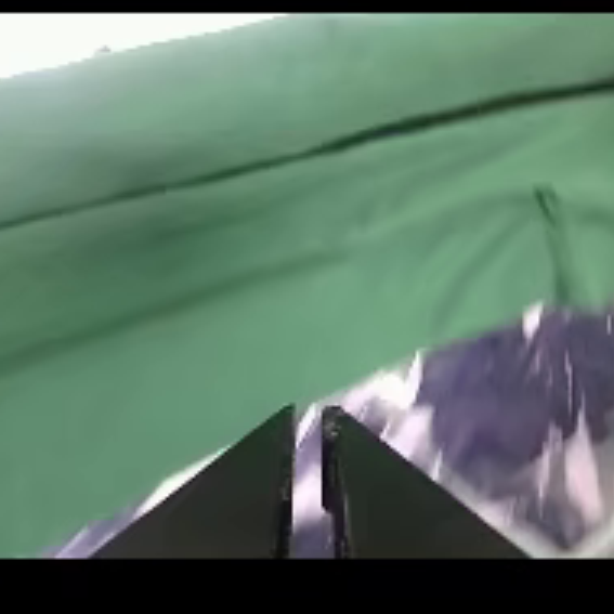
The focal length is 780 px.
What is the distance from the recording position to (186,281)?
12.77 inches

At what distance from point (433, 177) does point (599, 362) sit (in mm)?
172

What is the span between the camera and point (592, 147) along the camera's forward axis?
1.463 feet

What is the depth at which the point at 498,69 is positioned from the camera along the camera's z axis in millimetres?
399

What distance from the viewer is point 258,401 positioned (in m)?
0.35

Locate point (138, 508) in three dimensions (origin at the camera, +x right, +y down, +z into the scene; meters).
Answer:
(-0.071, 0.084, 0.326)

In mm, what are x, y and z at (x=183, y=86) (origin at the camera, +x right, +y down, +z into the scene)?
(-49, -88, 308)

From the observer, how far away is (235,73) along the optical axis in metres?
0.32

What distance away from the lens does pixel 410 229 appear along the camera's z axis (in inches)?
15.14

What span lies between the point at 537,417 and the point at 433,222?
0.14m

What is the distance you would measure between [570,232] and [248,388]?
21.6cm

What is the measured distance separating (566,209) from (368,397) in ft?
0.54

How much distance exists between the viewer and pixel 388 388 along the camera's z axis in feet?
1.27

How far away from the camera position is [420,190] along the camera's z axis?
385mm

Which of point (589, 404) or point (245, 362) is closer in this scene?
point (245, 362)

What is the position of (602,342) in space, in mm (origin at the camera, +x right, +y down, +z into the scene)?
(178, 22, 471)

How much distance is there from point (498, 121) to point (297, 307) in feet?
0.49

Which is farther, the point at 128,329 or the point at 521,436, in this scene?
the point at 521,436

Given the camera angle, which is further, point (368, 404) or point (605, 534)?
point (605, 534)

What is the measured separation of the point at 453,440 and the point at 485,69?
19.2 centimetres

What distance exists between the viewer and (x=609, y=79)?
1.457 feet
